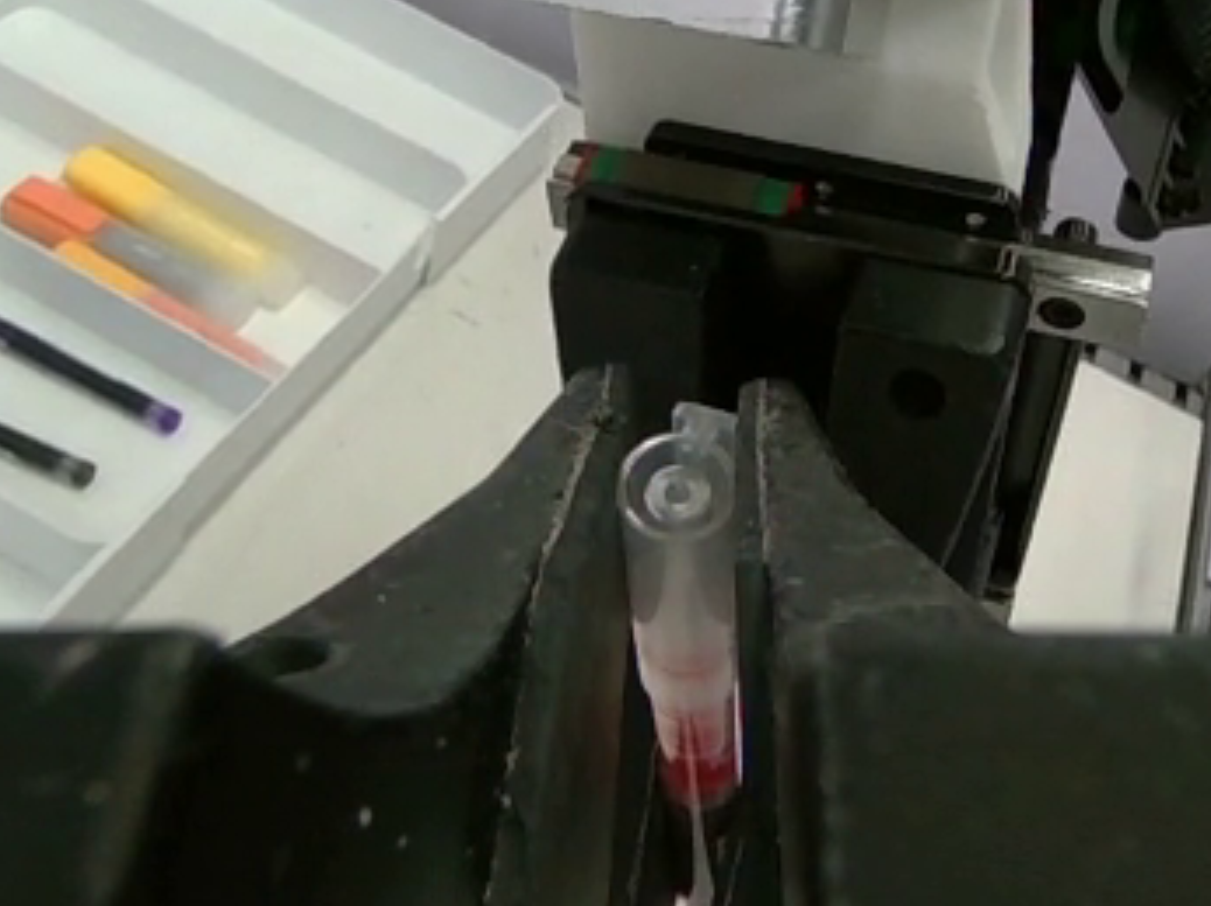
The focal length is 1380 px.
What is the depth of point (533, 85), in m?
0.75
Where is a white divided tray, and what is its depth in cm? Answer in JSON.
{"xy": [148, 29], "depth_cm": 69.8}
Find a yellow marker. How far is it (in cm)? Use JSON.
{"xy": [103, 173], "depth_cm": 61.7}
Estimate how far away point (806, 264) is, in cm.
17.4
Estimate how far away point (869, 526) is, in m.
0.10
